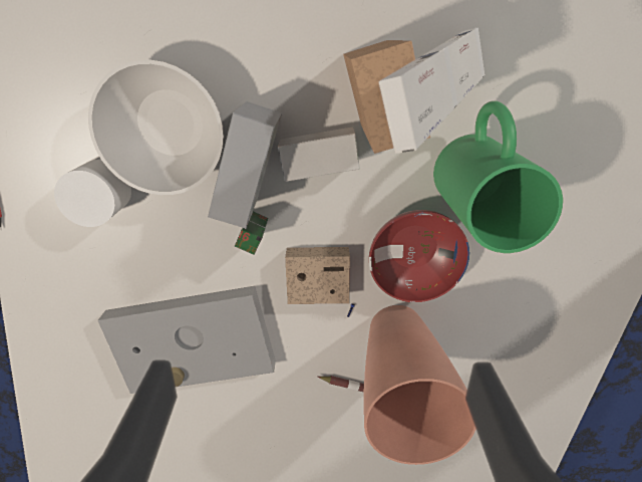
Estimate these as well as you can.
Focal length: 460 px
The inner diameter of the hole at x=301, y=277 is 1cm.
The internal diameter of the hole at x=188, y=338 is 3cm.
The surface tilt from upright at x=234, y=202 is 90°.
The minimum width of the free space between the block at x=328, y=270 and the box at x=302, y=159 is 8cm.
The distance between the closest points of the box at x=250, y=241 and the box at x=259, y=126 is 1cm.
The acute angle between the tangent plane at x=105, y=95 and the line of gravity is 18°.
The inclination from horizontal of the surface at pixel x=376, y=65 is 0°.
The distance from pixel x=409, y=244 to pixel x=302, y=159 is 15cm.
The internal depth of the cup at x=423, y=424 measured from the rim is 14cm.
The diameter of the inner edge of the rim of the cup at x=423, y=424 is 9cm.
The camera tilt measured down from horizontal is 66°.
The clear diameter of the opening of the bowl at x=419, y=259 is 9cm.
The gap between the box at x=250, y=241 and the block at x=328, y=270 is 3cm.
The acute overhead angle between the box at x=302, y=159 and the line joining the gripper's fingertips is 10°.
